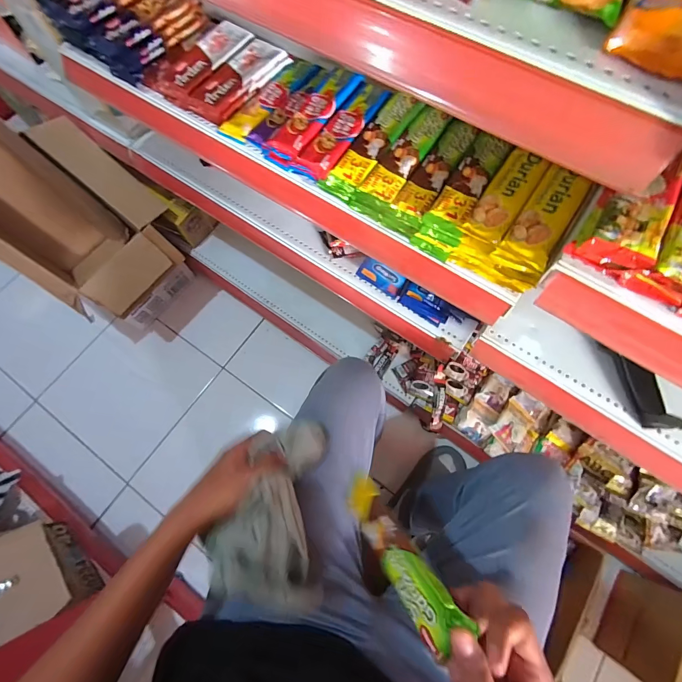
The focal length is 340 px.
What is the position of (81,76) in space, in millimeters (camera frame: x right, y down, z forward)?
(-465, -475, 616)

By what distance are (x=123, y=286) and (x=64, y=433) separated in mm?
509

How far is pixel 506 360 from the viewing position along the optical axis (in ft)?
1.79

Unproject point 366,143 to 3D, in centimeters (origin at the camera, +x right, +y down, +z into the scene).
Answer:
(3.6, -27.3, 47.3)

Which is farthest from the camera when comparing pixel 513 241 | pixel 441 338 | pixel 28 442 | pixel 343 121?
pixel 28 442

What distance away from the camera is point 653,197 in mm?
316

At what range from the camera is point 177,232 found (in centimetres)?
101.0

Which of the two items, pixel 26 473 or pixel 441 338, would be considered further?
pixel 26 473

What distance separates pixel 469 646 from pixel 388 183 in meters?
0.47

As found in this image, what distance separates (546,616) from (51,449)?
49.54 inches

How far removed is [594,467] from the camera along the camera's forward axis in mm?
798

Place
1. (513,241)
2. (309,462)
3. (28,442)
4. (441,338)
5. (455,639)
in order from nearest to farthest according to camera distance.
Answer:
(455,639)
(513,241)
(309,462)
(441,338)
(28,442)

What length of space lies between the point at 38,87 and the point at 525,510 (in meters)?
1.39

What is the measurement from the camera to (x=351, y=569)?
438mm

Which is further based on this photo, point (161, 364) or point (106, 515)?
point (161, 364)

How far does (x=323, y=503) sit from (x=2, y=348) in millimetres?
1484

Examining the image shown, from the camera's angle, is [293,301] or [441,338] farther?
[293,301]

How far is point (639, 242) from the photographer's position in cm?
30.1

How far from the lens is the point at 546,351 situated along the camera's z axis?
0.53 m

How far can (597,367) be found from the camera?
51.0 cm

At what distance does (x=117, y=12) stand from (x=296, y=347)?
808mm

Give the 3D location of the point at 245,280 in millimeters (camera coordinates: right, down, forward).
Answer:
(-283, -180, 1017)

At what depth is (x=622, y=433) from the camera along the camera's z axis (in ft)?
1.64
